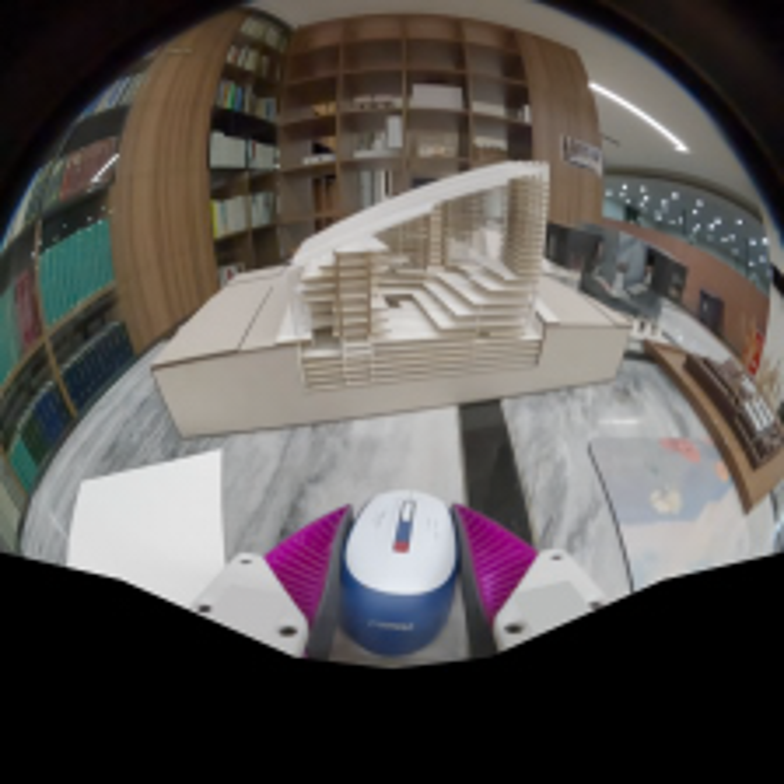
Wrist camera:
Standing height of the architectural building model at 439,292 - 22.2 cm
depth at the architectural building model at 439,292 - 29.7 cm
